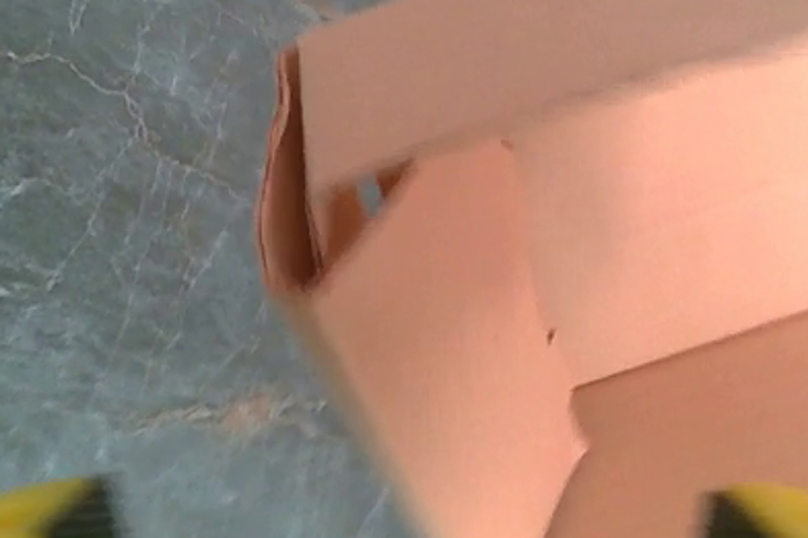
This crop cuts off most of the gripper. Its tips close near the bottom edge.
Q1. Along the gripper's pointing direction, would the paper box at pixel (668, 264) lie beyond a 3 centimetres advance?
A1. Yes.

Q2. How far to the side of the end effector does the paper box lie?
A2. Right by 4.9 centimetres.

